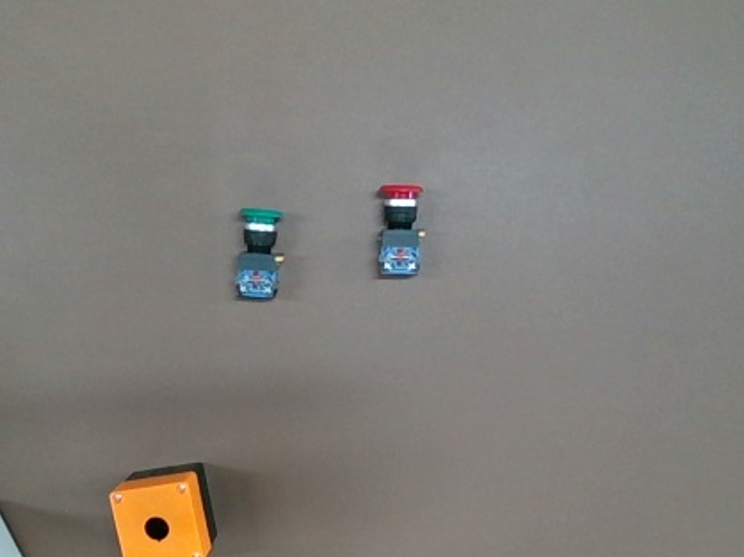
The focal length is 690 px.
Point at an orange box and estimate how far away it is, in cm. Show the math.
Position in the image: (161, 508)
Endpoints: (115, 529), (210, 509)
Apparent size = sqrt((210 - 115)**2 + (529 - 509)**2) = 97 px
Physical size ~ 8.4 cm
Distance = focal length * physical size / apparent size = 690 * 8.4 / 97 = 59.8 cm
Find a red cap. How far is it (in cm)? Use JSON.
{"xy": [396, 189], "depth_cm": 60.3}
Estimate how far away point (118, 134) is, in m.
0.617
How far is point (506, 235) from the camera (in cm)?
62.4
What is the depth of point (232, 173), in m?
0.620
